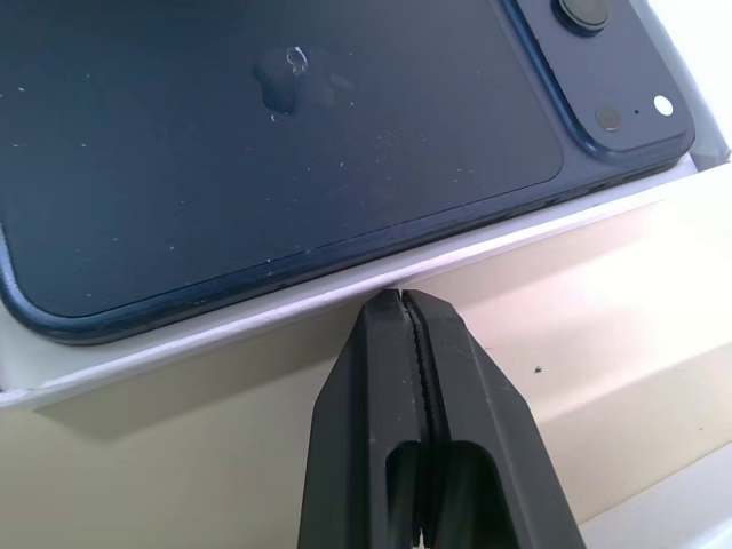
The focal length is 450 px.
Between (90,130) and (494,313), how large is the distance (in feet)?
0.322

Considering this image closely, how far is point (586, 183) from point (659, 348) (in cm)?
6.6

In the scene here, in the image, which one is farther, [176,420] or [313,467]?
[176,420]

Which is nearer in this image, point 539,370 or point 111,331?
point 111,331

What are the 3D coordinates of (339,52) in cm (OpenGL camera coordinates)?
(-0.4, 4.6, -9.2)

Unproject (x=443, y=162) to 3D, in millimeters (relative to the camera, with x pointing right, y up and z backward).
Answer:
(17, 23, -93)

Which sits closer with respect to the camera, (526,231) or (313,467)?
(313,467)

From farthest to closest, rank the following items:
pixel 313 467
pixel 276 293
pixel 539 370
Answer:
1. pixel 539 370
2. pixel 276 293
3. pixel 313 467

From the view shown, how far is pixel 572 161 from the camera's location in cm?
10.4

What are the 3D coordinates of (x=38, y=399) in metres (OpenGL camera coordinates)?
(-0.055, -0.022, -0.076)

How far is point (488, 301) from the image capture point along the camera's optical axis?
0.388 ft

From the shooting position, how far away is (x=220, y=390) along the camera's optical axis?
3.77 inches

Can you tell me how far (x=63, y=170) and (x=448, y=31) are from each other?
83 mm

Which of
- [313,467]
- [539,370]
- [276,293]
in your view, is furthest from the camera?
[539,370]

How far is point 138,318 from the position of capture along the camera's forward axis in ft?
0.243

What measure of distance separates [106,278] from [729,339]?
17.6 cm

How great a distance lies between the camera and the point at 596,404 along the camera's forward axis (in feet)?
0.398

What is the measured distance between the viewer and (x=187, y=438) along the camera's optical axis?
9.4cm

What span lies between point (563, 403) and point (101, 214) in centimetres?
11.4

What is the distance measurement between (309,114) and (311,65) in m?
0.011

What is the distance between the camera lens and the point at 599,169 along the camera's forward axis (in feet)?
0.347

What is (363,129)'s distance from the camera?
0.090 metres

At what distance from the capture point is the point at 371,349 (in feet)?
0.231
